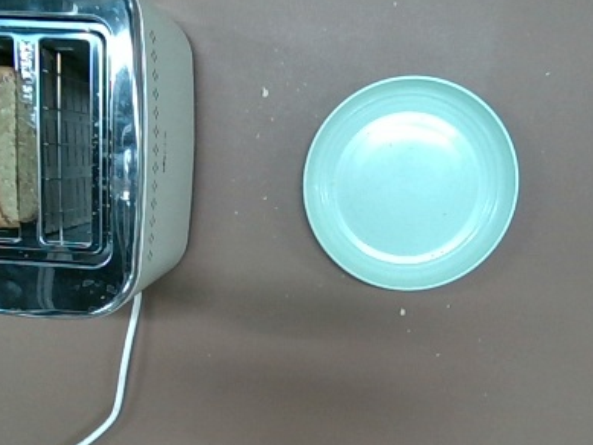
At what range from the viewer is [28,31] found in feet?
1.295

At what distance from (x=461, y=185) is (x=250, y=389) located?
296 millimetres

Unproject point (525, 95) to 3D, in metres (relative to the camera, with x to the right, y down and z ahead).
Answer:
(0.214, -0.118, 0.565)

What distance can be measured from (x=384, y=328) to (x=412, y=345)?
33mm

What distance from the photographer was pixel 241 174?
0.583m

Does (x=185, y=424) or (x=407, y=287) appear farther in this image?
(x=185, y=424)

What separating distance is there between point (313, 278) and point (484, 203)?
17.9cm

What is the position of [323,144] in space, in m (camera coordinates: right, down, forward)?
(0.025, -0.072, 0.558)

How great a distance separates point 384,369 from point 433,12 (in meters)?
0.348

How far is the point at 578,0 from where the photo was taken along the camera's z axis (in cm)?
55.4

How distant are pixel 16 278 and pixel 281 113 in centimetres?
28.4

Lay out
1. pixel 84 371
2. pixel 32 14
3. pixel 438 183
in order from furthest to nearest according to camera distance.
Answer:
pixel 84 371 → pixel 438 183 → pixel 32 14

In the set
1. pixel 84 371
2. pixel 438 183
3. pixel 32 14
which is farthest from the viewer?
pixel 84 371

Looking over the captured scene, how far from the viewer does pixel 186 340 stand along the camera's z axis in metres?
0.604

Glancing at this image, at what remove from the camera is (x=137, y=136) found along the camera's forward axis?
40.3 centimetres

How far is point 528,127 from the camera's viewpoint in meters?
0.568

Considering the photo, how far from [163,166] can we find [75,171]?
0.227ft

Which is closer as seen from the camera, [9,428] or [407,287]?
[407,287]

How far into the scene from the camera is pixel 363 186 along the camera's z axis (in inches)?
22.52

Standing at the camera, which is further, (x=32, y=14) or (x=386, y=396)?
(x=386, y=396)

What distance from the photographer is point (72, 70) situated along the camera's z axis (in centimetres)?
44.7

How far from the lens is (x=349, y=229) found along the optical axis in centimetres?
57.6

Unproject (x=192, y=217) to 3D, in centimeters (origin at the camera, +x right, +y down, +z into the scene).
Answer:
(-10.3, -0.5, 58.9)
